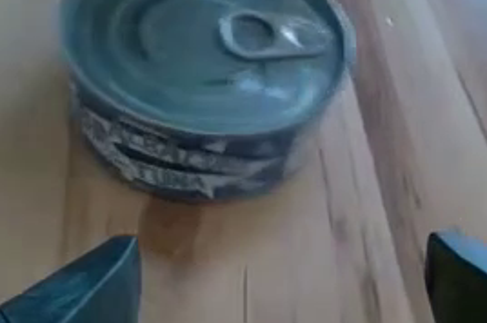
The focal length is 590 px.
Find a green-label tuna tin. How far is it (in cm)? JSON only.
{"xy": [211, 40], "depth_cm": 17.1}
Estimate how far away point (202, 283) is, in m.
0.157
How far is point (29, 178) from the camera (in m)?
0.169
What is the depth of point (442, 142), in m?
0.204
